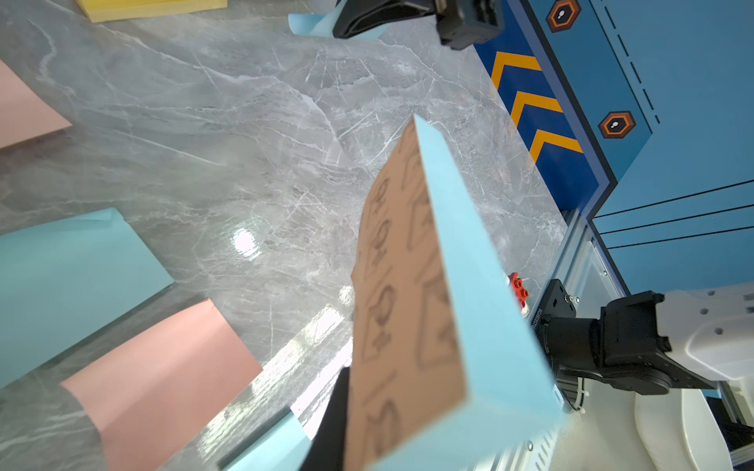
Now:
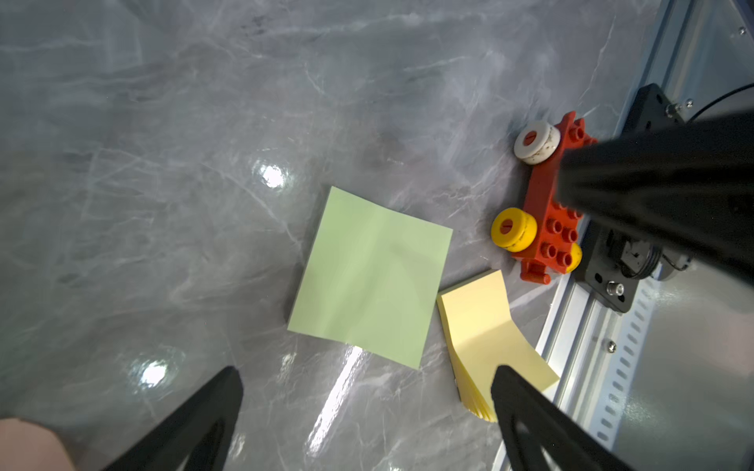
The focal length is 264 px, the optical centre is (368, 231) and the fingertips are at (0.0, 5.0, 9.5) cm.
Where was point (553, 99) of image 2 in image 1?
[507, 263]
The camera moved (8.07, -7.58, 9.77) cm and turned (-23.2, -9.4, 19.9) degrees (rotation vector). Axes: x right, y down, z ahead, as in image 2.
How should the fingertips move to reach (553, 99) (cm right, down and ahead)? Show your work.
In image 1: (507, 263)
Lens distortion: small, but non-square pixels can throw off triangulation
Depth ~ 22.0 cm
Right of the camera ~ 15.5 cm
Down from the camera ~ -10.3 cm
From the fingertips = (right, down, depth) - fingertips = (15.5, -10.3, 22.0) - (0.0, 5.0, 9.5) = (15.5, -15.3, 12.5) cm
Is that point where the fingertips would close? no
